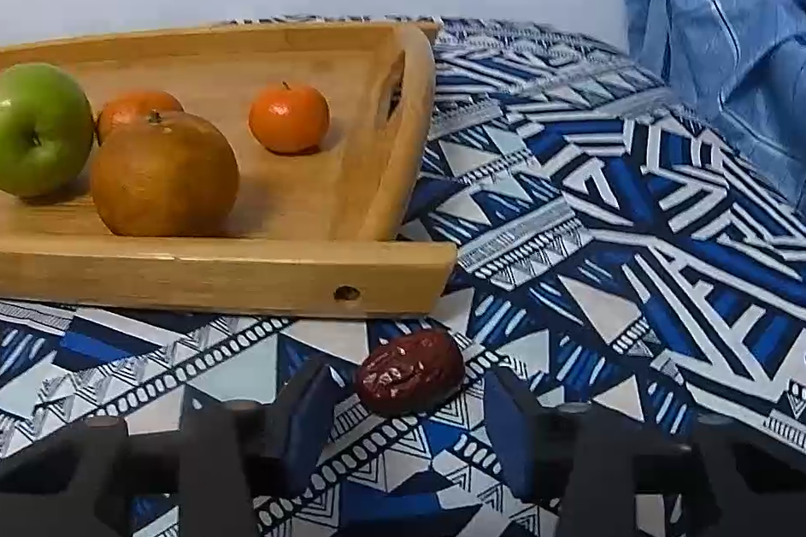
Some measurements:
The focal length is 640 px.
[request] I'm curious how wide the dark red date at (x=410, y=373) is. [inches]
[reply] 0.8 inches
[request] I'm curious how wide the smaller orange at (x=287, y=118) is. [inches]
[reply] 1.4 inches
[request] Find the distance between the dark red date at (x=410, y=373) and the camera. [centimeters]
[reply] 16.8 centimeters
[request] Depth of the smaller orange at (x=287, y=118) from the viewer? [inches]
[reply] 10.4 inches
